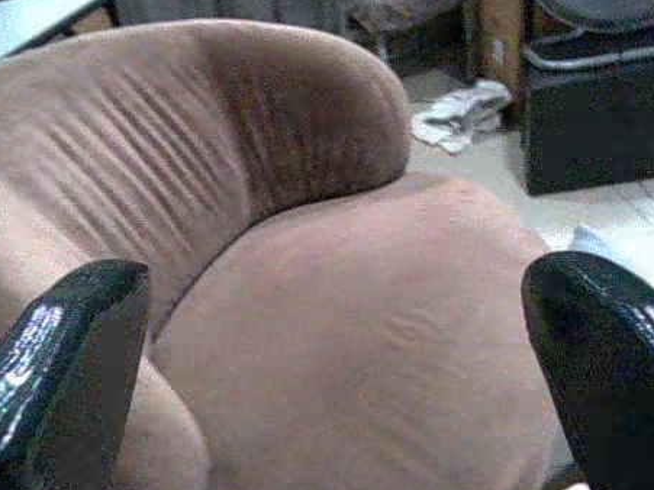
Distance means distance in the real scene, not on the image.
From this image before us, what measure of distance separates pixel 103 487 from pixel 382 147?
95.2 centimetres

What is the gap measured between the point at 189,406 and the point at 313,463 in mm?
179

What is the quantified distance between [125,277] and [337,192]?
0.950 metres

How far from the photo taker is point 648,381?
74mm

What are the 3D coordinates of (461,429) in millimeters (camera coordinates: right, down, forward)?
(135, 187, 616)

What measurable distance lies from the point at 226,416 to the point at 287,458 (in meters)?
0.096

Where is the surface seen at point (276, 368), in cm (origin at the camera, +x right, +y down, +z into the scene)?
(-6.1, 14.6, 70.3)

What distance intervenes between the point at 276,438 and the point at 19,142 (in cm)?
45.8

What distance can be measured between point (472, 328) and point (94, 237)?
0.467 meters

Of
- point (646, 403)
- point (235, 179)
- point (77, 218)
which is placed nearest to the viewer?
point (646, 403)

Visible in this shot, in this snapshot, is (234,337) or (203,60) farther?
(203,60)

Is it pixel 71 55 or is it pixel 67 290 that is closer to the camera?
pixel 67 290

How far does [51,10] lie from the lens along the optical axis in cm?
117.8

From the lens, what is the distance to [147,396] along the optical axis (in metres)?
0.518

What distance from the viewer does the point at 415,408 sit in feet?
2.072

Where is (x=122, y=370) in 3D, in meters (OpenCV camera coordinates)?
(-0.030, 0.019, 0.087)

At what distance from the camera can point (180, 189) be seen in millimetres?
870

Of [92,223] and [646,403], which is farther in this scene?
[92,223]

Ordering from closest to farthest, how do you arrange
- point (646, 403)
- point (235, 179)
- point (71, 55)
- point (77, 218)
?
point (646, 403), point (77, 218), point (71, 55), point (235, 179)

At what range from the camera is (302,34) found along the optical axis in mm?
967

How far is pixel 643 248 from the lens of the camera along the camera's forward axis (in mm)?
1337

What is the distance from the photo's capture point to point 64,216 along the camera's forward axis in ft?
2.276

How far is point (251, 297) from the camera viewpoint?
82.3cm
